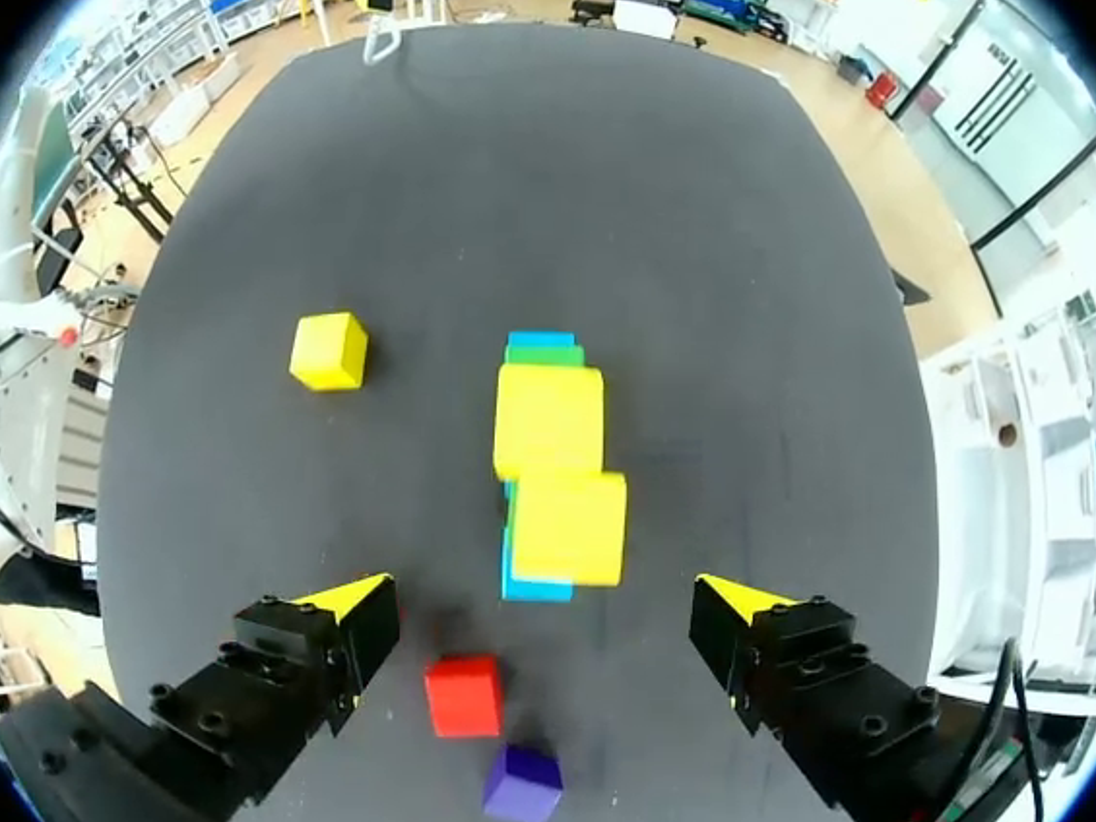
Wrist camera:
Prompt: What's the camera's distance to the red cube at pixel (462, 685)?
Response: About 14.6 cm.

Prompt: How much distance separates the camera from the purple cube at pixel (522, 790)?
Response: About 13.5 cm.

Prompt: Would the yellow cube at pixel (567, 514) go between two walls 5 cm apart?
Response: Yes.

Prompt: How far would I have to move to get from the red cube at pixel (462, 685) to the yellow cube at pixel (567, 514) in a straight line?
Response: About 10.1 cm.

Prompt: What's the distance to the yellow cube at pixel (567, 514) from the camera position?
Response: About 10.9 cm.

